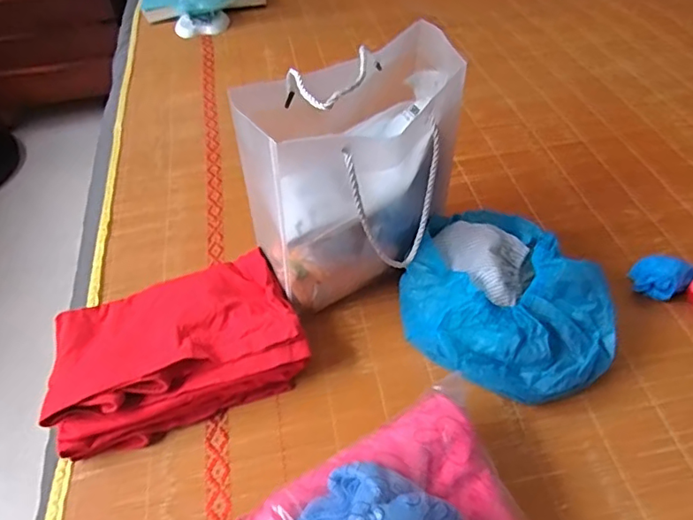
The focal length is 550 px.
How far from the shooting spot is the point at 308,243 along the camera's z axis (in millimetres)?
511

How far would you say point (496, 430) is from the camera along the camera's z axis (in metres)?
0.507

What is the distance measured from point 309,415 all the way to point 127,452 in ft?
0.575

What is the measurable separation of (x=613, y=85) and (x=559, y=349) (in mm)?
582

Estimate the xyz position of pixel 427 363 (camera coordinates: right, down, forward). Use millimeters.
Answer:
(80, 104, 550)

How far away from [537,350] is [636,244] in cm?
24.9

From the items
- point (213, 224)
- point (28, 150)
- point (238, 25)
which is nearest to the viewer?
point (213, 224)

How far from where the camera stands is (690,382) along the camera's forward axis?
53.7 centimetres

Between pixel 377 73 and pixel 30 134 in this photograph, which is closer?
pixel 377 73

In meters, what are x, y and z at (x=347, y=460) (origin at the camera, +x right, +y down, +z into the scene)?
(0.001, 0.152, 0.415)

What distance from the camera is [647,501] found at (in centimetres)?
47.0

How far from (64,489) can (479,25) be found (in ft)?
3.442

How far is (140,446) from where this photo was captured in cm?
50.8

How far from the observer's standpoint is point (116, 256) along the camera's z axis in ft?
2.249

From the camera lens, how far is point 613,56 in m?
0.983

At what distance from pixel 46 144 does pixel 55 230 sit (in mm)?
288

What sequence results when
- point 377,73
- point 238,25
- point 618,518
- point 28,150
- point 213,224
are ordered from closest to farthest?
point 618,518 → point 377,73 → point 213,224 → point 238,25 → point 28,150

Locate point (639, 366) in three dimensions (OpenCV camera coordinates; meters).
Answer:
(0.284, 0.104, 0.546)

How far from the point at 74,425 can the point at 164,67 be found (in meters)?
0.729

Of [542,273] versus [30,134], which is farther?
[30,134]

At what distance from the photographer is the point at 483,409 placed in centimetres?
51.8

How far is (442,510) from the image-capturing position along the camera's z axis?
376 millimetres
